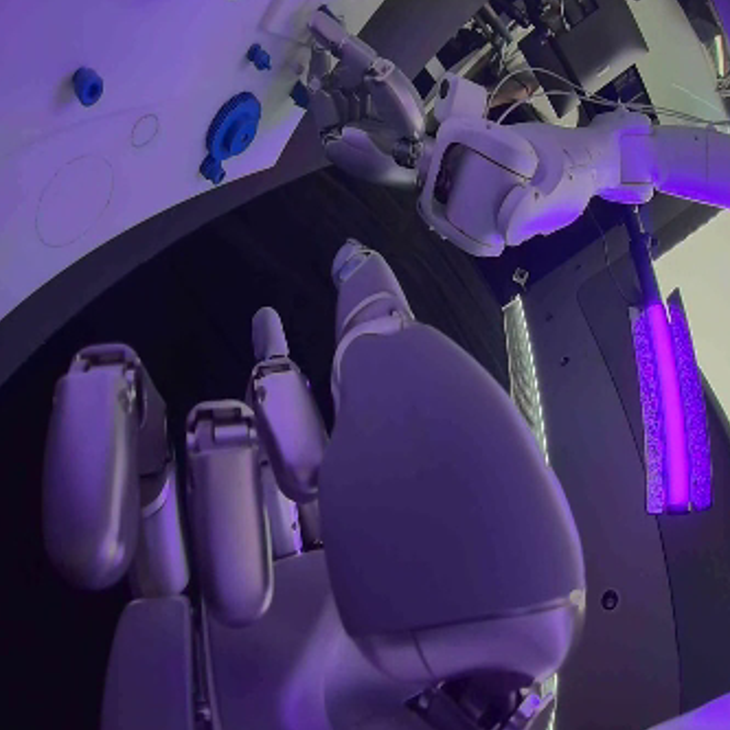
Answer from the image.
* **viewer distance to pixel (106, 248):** 209 millimetres
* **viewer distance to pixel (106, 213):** 169 millimetres
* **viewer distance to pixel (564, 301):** 2149 millimetres
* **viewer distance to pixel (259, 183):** 439 millimetres
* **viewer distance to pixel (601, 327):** 1703 millimetres
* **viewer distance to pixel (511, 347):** 2432 millimetres
